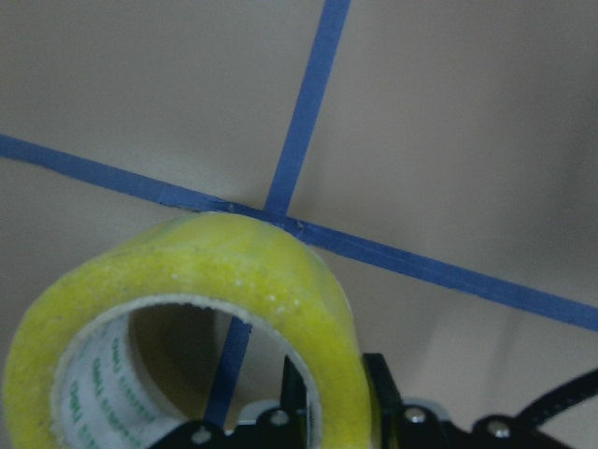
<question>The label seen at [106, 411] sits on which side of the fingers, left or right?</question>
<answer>left</answer>
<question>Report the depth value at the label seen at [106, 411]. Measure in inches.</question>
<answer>5.9 inches</answer>
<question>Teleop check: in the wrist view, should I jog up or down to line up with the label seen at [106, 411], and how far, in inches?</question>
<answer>down by 0.2 inches</answer>
